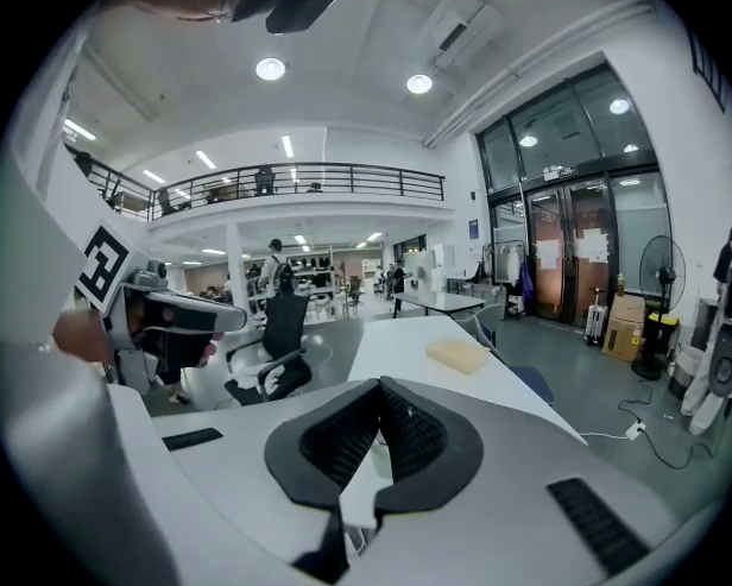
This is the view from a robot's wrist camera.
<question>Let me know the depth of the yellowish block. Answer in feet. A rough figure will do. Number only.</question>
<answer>2</answer>
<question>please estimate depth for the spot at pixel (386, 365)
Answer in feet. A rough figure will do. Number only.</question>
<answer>2</answer>
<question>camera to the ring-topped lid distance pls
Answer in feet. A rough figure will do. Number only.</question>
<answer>not visible</answer>
